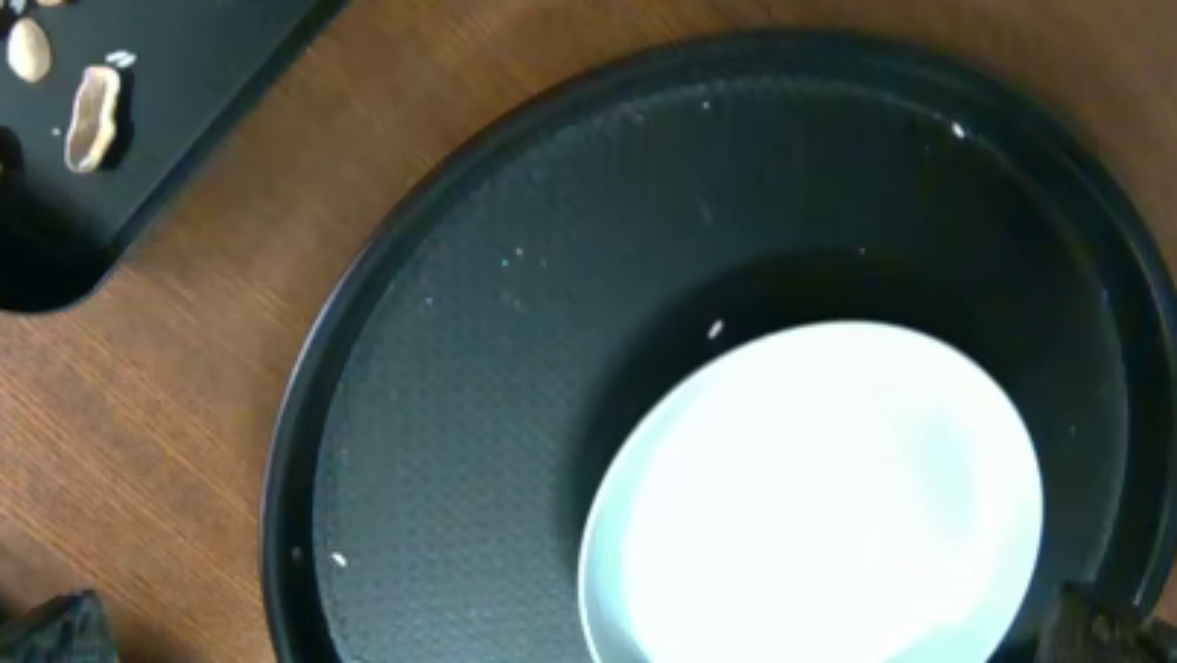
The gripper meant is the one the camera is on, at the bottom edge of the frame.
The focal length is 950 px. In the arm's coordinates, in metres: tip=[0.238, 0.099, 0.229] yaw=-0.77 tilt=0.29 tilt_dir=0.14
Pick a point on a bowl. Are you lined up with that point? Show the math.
Bowl: at (807, 553)
Going straight down, the gripper lands at: (456, 247)
Error right in the image: about 0.137 m
Error up in the image: about -0.127 m
Image right, in the arm's axes = (cos(yaw), sin(yaw)) = (cos(-0.77), sin(-0.77)) = (0.718, -0.696)
Image up, in the arm's axes = (-sin(yaw), cos(yaw)) = (0.696, 0.718)
Move = error right * image right + error up * image up = 0.137 * (0.718, -0.696) + (-0.127) * (0.696, 0.718) = (0.010, -0.187) m
Goal = tip + move = (0.238, 0.099) + (0.010, -0.187) = (0.248, -0.088) m
Length of the move = sqrt(0.010^2 + (-0.187)^2) = 0.187 m
Lined up (within 0.02 m)? 0.187 >= 0.02, so no
